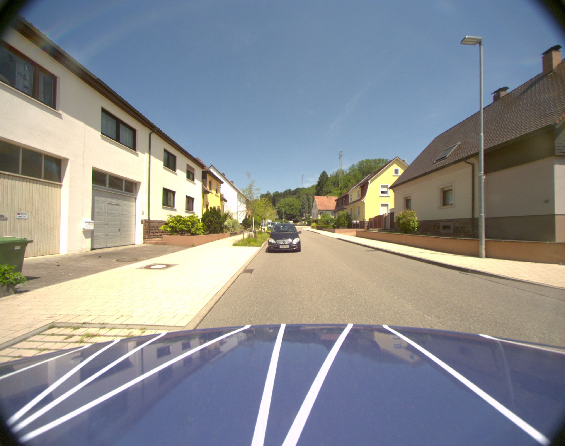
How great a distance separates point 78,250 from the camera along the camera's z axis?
26.3 ft

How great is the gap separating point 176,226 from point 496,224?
59.5 feet

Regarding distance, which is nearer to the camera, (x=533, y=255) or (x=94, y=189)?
(x=533, y=255)

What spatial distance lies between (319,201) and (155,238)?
64.5m

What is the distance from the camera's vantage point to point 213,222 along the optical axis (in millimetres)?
16853

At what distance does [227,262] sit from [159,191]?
8544 millimetres

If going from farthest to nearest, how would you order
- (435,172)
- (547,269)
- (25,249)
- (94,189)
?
(435,172)
(94,189)
(547,269)
(25,249)

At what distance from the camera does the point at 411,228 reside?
13479 millimetres

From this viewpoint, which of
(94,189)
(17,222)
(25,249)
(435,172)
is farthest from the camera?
(435,172)

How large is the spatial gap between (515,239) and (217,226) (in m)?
18.3

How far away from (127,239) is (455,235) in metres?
19.5

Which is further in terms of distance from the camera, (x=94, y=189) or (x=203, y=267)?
(x=94, y=189)

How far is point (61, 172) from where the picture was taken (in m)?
7.56

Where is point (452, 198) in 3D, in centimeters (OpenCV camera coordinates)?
(1134, -183, 1331)

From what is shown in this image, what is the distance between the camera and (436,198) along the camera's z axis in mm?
14141

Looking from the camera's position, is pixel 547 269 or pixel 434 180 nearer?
pixel 547 269

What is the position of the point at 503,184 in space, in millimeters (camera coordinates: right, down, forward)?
(11173, -2078, 10068)

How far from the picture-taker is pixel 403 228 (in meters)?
13.8

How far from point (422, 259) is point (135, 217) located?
48.0 feet

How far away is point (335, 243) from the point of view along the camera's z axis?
16214 mm

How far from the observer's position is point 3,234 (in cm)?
605

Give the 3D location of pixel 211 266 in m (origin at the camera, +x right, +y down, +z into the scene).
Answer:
(-2.76, 1.58, 7.54)

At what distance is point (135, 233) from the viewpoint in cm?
1142
